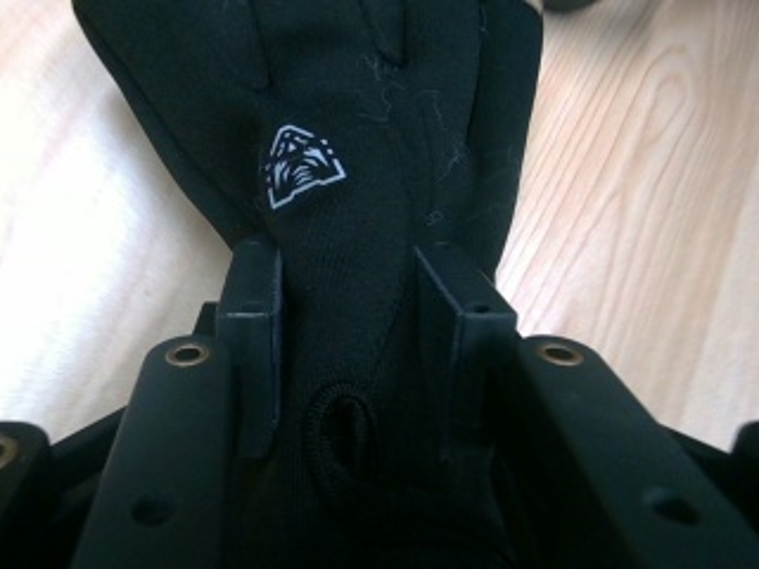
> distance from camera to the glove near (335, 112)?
Close to 10.7 cm.
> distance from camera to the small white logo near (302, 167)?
Close to 10.2 cm.
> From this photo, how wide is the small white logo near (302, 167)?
Approximately 1.4 cm.
